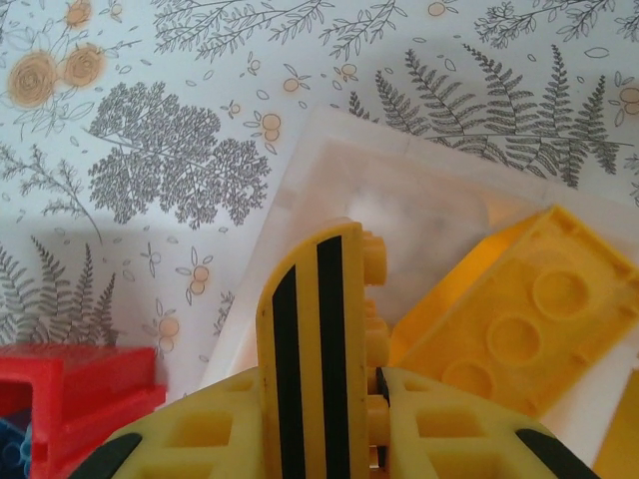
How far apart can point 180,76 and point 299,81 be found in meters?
0.077

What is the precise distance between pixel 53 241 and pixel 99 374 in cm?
11.4

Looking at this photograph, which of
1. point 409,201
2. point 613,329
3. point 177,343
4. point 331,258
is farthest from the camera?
point 177,343

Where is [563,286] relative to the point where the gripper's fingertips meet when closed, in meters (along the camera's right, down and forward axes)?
(0.057, -0.024, 0.001)

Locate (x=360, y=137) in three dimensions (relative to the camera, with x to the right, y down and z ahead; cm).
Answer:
(1.3, -3.5, 13.2)

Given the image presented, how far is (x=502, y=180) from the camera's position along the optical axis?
0.400 feet

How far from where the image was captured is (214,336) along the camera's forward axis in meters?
0.220

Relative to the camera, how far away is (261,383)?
0.071 metres

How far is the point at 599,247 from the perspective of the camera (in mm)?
93

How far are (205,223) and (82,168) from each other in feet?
0.317

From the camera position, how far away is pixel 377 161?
134mm

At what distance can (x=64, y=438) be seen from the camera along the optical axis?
153mm

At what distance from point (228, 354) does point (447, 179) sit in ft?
0.315

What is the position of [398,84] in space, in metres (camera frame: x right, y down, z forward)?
(0.041, -0.084, 0.211)

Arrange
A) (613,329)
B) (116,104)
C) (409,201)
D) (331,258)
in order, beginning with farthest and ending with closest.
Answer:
(116,104) → (409,201) → (613,329) → (331,258)

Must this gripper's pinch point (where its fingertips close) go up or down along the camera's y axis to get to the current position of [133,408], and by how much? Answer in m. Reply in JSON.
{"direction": "down", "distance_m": 0.049}

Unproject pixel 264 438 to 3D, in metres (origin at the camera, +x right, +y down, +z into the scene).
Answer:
(-0.010, 0.035, 0.067)

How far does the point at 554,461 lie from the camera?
5.4 cm

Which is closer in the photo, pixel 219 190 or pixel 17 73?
pixel 219 190

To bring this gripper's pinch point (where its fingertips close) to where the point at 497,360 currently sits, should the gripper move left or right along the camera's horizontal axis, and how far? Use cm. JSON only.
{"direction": "right", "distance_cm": 4.2}

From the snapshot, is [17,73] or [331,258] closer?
[331,258]

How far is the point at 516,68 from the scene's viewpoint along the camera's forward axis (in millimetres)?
198

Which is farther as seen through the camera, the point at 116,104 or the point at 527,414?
the point at 116,104

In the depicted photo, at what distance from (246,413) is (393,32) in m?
0.212

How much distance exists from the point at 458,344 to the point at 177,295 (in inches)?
6.94

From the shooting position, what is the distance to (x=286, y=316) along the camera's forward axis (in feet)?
0.232

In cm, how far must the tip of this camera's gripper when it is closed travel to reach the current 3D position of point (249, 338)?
5.0
